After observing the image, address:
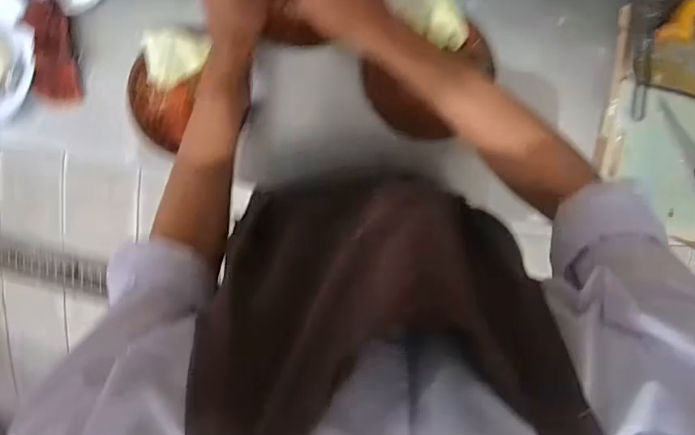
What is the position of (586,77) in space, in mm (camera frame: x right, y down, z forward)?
(362, -201, 671)

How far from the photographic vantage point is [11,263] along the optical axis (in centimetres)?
169.2

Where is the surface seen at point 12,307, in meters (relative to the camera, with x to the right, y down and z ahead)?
(-1.362, 0.426, 1.690)

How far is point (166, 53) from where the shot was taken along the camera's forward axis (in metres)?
0.62

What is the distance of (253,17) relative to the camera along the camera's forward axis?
508 mm

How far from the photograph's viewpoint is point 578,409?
206 mm

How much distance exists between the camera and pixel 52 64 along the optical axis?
626 mm

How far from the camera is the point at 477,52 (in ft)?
2.05

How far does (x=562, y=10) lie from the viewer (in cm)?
63.9

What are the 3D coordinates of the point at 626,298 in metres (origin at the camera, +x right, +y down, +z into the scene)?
(0.159, 0.053, 0.255)

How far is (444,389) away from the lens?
224mm

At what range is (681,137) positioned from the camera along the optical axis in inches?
27.30
